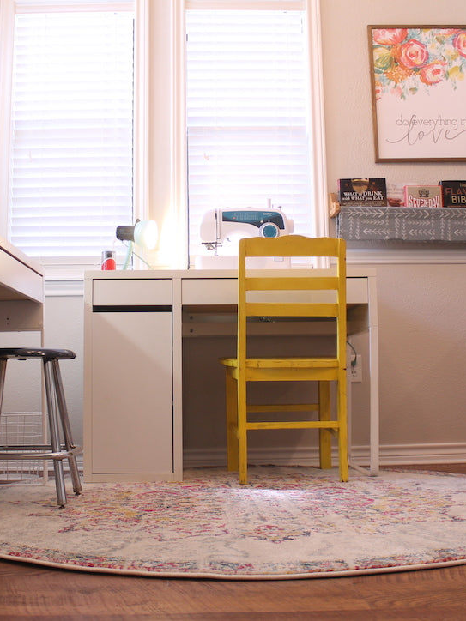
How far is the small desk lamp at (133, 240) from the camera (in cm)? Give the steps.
Edge pixels: (149, 219), (149, 268)
Real span ≈ 22.1 cm
Span in pixels = 268 − 219 = 49 px
Focal length ≈ 670 px
Distance from the camera = focal length × real span / span in pixels = 670 × 22.1 / 49 = 302.2 cm
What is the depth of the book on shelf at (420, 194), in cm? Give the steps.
Edge pixels: (403, 196), (442, 196)
Real span ≈ 19.1 cm
Span in pixels = 442 − 403 = 39 px
Distance from the camera = focal length × real span / span in pixels = 670 × 19.1 / 39 = 328.1 cm
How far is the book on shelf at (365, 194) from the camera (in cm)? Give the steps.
Edge pixels: (338, 192), (386, 192)
Real span ≈ 23.7 cm
Span in pixels = 386 − 338 = 48 px
Distance from the camera = focal length × real span / span in pixels = 670 × 23.7 / 48 = 330.8 cm
